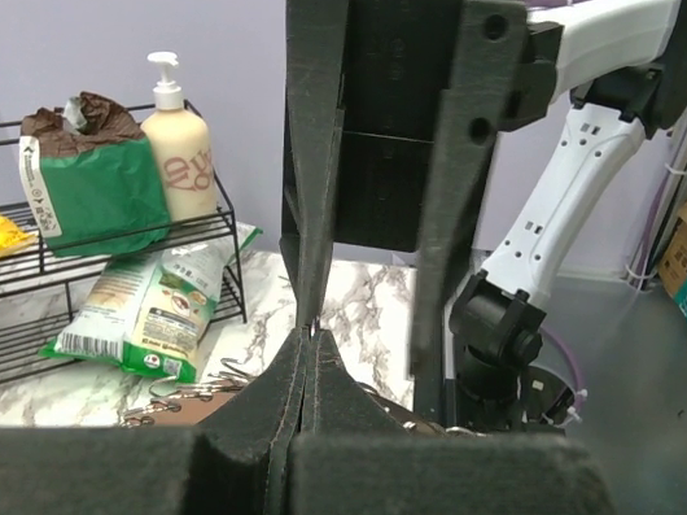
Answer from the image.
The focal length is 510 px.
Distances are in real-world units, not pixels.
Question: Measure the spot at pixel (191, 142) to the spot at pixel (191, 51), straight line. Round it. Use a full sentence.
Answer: The spot at pixel (191, 142) and the spot at pixel (191, 51) are 0.25 m apart.

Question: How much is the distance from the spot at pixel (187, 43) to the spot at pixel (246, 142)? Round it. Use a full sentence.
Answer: The spot at pixel (187, 43) and the spot at pixel (246, 142) are 0.16 m apart.

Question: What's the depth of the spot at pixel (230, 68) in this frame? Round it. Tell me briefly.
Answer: The spot at pixel (230, 68) sits 0.74 m from the camera.

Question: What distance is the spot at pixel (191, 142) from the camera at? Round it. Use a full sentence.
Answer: The distance from the camera to the spot at pixel (191, 142) is 0.57 m.

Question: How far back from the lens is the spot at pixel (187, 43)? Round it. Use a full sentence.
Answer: In camera coordinates, the spot at pixel (187, 43) has a depth of 0.74 m.

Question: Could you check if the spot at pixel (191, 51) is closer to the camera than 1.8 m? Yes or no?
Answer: yes

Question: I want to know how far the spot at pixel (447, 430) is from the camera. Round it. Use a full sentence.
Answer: From the viewpoint of this photo, the spot at pixel (447, 430) is 0.54 m away.

